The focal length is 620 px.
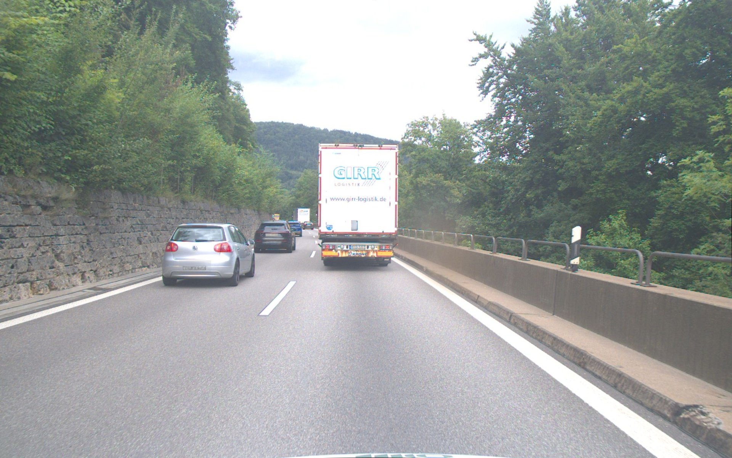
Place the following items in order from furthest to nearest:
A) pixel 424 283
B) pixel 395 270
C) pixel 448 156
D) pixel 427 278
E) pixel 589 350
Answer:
pixel 448 156, pixel 395 270, pixel 427 278, pixel 424 283, pixel 589 350

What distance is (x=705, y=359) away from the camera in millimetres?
5747

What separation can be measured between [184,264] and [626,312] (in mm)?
9158

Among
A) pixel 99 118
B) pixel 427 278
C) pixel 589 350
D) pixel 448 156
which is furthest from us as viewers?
pixel 448 156

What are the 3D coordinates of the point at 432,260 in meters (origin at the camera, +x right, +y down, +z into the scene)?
(2.32, 1.28, 23.54)

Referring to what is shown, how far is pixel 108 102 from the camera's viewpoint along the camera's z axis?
1593 centimetres

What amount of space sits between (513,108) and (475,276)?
82.8 feet

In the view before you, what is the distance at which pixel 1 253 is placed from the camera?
10931 mm

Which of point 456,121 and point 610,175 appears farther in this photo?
point 456,121

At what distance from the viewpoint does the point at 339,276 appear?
18.8 metres

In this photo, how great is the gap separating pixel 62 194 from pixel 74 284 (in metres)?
1.92

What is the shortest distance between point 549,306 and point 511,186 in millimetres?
24901

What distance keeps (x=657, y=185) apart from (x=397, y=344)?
2144 cm

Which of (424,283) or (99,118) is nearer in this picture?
(99,118)

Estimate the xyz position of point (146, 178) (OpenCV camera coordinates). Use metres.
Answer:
(-7.45, -1.47, 20.33)

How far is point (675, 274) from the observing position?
23.0 m

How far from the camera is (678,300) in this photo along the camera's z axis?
631 cm

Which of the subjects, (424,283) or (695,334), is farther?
(424,283)

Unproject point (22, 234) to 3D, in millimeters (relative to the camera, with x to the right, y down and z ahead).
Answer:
(-6747, 172, 11884)

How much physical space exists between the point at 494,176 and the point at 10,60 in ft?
88.4

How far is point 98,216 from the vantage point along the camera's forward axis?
51.4 feet

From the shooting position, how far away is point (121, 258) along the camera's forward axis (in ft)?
54.4

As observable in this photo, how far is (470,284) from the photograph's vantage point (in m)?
14.1
